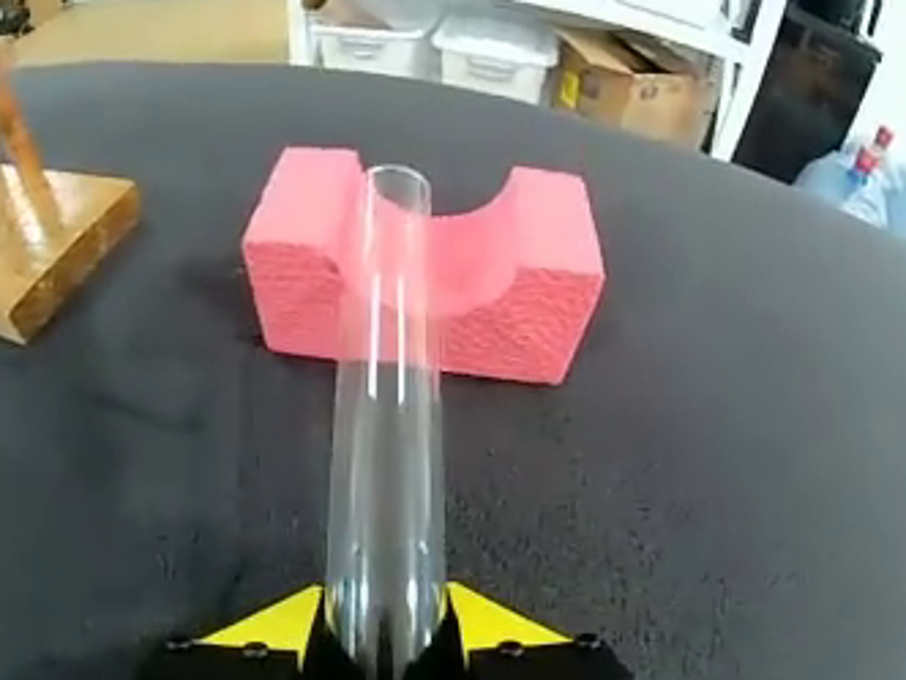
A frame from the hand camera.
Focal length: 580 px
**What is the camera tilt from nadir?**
42°.

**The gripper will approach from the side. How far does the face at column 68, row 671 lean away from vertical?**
90°.

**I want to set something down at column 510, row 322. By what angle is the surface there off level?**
87°.

